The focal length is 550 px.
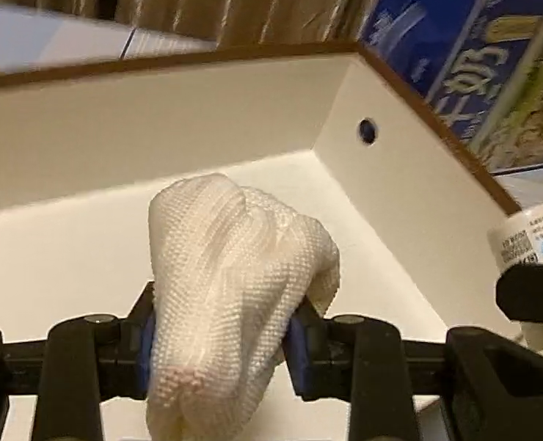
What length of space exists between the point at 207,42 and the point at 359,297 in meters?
1.27

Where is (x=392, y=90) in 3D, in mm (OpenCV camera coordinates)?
(89, -93, 385)

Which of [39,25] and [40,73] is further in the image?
[39,25]

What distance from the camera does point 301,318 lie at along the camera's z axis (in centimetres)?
12.1

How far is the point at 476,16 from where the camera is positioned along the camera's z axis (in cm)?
34.0

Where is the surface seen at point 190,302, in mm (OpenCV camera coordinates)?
(-17, 18, 118)

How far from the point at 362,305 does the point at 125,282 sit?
166 millimetres

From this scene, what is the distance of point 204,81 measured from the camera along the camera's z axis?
34.5 centimetres

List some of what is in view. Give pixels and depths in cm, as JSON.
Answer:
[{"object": "white open box", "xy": [108, 128], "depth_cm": 33.3}, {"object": "bunched white knitted cloth", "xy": [233, 262], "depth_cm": 12.7}]

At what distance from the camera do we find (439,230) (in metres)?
0.38

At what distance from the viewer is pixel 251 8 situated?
1.43 meters

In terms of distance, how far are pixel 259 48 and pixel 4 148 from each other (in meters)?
0.18

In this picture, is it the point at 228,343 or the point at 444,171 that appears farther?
the point at 444,171

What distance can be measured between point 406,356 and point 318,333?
0.064 feet

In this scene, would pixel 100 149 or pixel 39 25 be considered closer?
pixel 100 149

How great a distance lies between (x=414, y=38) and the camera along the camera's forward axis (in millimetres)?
385

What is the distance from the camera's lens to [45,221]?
13.74 inches

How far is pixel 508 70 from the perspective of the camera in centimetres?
40.6
